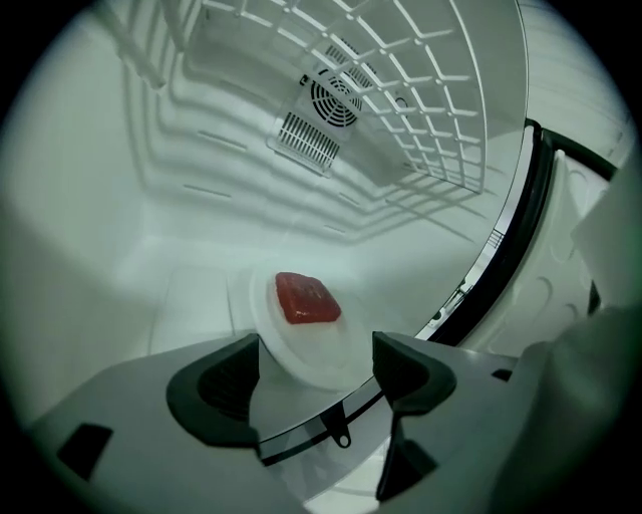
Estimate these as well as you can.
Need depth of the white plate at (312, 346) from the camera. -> 5.6 in
